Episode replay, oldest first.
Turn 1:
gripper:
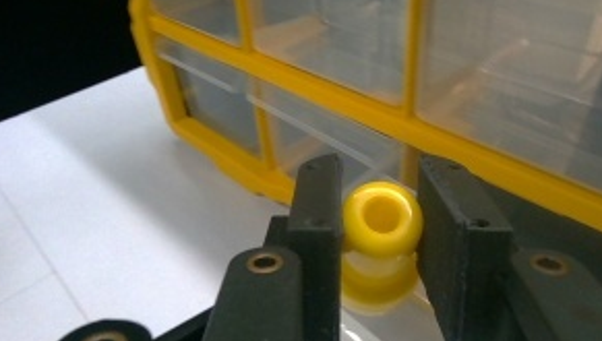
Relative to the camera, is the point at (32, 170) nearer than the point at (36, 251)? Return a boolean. False
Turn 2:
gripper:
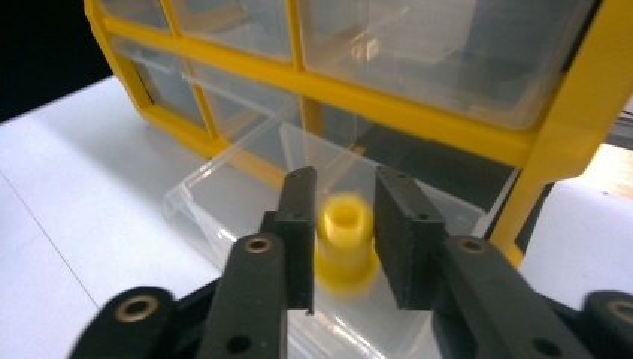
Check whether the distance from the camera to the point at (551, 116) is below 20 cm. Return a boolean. True
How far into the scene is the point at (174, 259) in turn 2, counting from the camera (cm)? Somewhere near 25 cm.
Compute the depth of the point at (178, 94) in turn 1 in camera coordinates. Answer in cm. The depth is 41 cm.
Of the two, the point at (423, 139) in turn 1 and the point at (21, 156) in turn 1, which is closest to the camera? The point at (423, 139) in turn 1 is the nearer one.
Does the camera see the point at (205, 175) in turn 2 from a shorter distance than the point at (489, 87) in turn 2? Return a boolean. False
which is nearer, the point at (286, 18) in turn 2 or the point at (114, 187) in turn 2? The point at (286, 18) in turn 2 sits closer.
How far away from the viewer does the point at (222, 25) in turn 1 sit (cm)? I'd say 29 cm.
